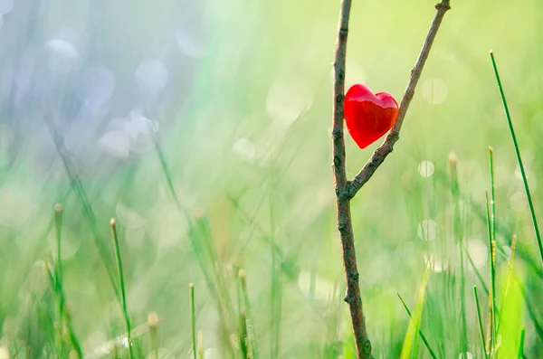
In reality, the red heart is 17 mm wide.
